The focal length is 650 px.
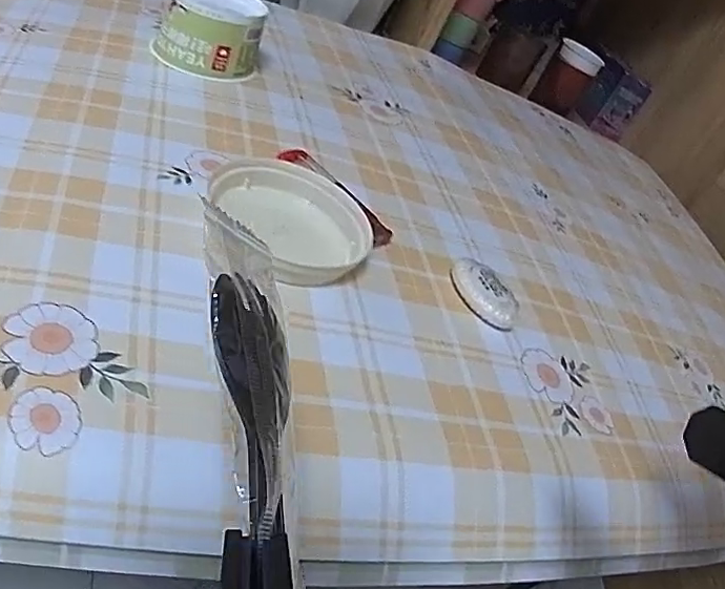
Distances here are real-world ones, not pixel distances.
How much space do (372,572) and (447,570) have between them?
39mm

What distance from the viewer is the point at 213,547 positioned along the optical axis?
219 millimetres

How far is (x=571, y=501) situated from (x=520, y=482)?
0.036 metres

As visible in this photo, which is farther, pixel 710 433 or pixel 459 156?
pixel 459 156

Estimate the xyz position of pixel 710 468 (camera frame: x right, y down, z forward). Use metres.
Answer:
(0.111, 0.049, 0.176)

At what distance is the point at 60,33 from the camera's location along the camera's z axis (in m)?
0.426

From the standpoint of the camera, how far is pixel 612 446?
35.0cm

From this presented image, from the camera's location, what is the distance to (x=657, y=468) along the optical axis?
359 millimetres

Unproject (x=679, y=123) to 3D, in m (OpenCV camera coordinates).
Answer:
(0.487, -0.269, 0.880)

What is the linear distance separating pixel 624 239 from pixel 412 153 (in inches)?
9.54

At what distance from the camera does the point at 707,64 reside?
0.830m

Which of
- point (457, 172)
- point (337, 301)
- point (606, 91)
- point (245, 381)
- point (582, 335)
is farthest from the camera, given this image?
point (606, 91)

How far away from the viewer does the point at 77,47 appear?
0.415 meters

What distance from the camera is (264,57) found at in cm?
52.5

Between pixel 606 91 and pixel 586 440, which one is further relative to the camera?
pixel 606 91

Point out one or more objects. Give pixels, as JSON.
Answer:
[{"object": "clear wrapper", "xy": [253, 378]}]

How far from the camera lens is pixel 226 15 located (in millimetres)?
430

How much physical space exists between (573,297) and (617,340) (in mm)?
45
